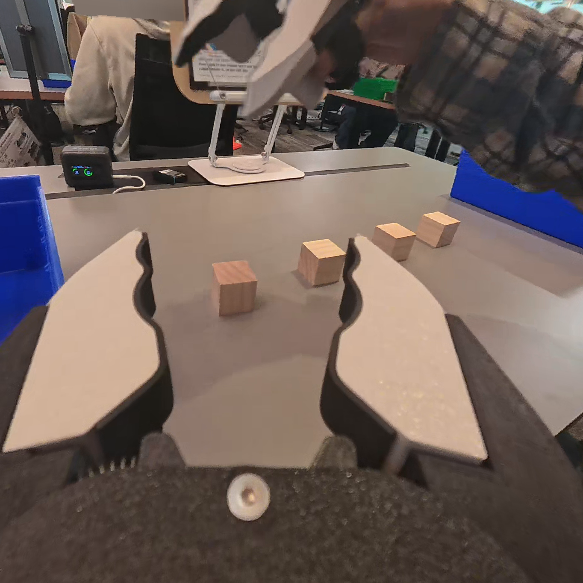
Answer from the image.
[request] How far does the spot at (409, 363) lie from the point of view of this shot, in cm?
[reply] 8.0 cm.
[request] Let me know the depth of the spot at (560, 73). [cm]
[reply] 25.6 cm.
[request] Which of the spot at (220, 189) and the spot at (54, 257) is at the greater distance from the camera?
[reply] The spot at (220, 189).
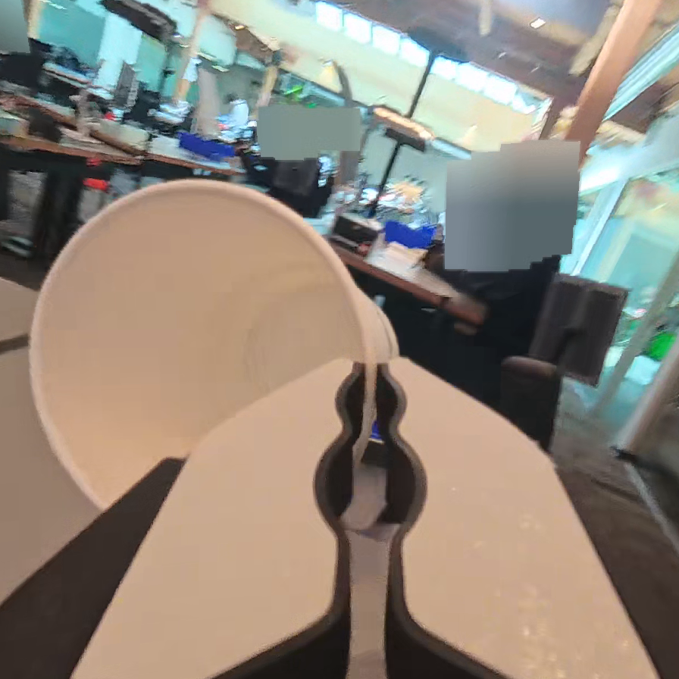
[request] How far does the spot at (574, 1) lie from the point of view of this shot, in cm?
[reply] 406.2 cm.
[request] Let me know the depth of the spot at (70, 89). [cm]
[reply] 538.0 cm.
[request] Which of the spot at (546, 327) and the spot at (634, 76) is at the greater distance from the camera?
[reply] The spot at (634, 76).
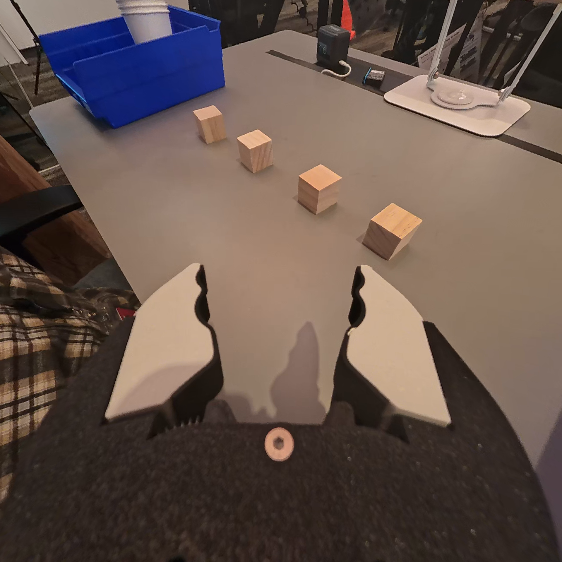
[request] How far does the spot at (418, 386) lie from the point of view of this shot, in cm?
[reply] 6.5 cm.
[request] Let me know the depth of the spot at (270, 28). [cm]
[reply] 215.6 cm.
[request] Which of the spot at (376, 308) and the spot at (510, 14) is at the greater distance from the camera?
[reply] The spot at (510, 14).
